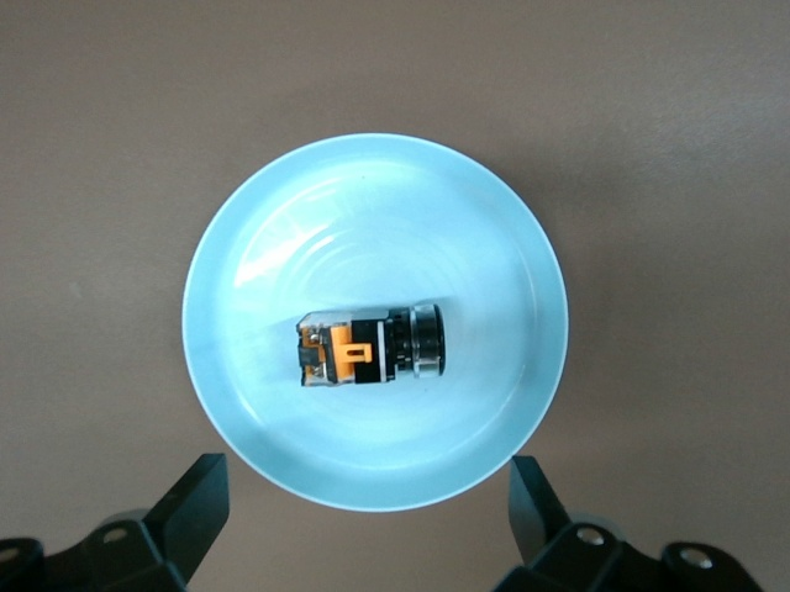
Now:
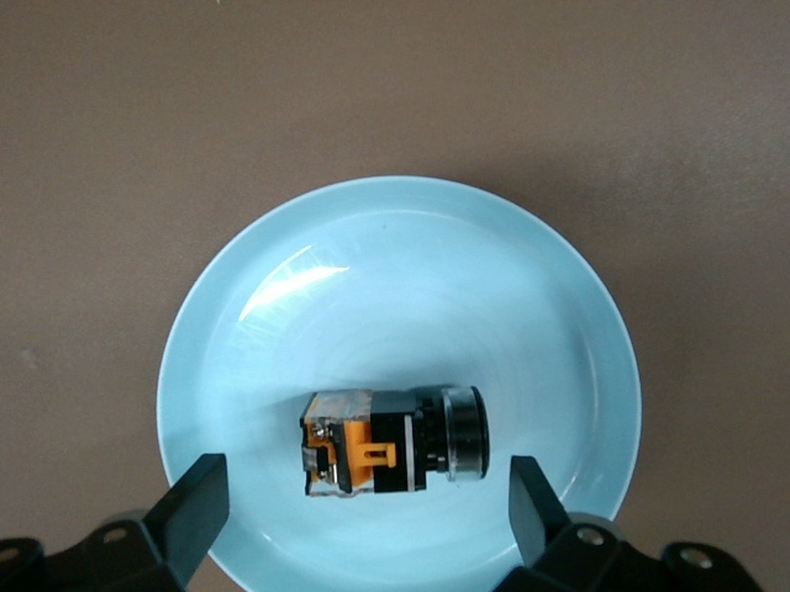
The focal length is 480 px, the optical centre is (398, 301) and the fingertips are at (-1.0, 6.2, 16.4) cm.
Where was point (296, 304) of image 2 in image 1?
[293, 241]
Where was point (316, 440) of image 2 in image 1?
[309, 343]
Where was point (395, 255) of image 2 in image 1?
[374, 201]
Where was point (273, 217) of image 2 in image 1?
[271, 169]
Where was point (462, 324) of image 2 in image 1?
[428, 258]
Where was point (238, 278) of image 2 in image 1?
[244, 220]
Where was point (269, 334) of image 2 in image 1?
[272, 267]
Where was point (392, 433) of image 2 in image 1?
[368, 336]
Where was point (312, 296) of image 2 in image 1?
[307, 234]
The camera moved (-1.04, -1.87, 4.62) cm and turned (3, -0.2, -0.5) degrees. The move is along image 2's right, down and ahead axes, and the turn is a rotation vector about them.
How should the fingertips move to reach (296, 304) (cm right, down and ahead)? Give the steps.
Same point in image 1: (293, 241)
Lens distortion: small
With the camera's turn undone = (293, 241) rotated by (-3, 0.2, 0.5) degrees = (296, 266)
Shift in y = 266 − 304 = -38 px
Pixels from centre = 266 − 301 = -35 px
Depth = (focal length × move down − pixels from centre × move ahead) / shift = (480 × (-1.87) − (-35) × 4.62) / (-38) = (-897.6 − (-161.7)) / (-38) = -735.9 / (-38) = 19.4 cm
Right of the camera = (x − centre x) × depth / focal length = (296 − 398) × 19.4 / 480 = -4.1 cm
Down from the camera = (y − centre y) × depth / focal length = (304 − 301) × 19.4 / 480 = 0.1 cm
Offset = (right, down, depth) − fingertips = (-4.1, 0.1, 19.4) − (-1.0, 6.2, 16.4) = (-3.1, -6.1, 3.0) cm
If I closed now, would that point be between the fingertips? no
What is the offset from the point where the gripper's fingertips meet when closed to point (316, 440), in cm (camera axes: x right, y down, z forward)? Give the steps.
Same point in image 1: (309, 343)
Lens distortion: small
With the camera's turn undone = (309, 343) rotated by (-3, 0.2, 0.5) degrees = (310, 368)
Shift in y = 368 − 440 = -72 px
Pixels from centre = 368 − 301 = 67 px
Depth = (focal length × move down − pixels from centre × move ahead) / shift = (480 × (-1.87) − 67 × 4.62) / (-72) = (-897.6 − 309.54) / (-72) = -1207.14 / (-72) = 16.8 cm
Right of the camera = (x − centre x) × depth / focal length = (316 − 398) × 16.8 / 480 = -2.9 cm
Down from the camera = (y − centre y) × depth / focal length = (440 − 301) × 16.8 / 480 = 4.9 cm
Offset = (right, down, depth) − fingertips = (-2.9, 4.9, 16.8) − (-1.0, 6.2, 16.4) = (-1.9, -1.3, 0.4) cm
If I closed now, would that point be between the fingertips? maybe
